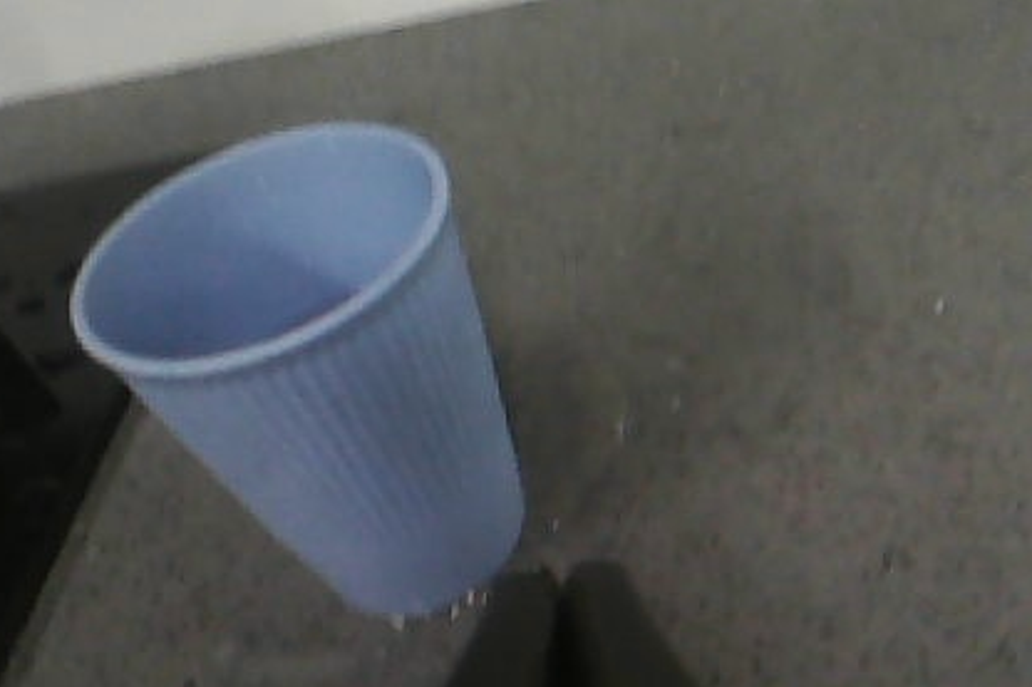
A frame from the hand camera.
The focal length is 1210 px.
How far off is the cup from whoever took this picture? Depth: 30.1cm.
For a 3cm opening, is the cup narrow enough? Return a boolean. false
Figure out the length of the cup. Around 11.5cm long.
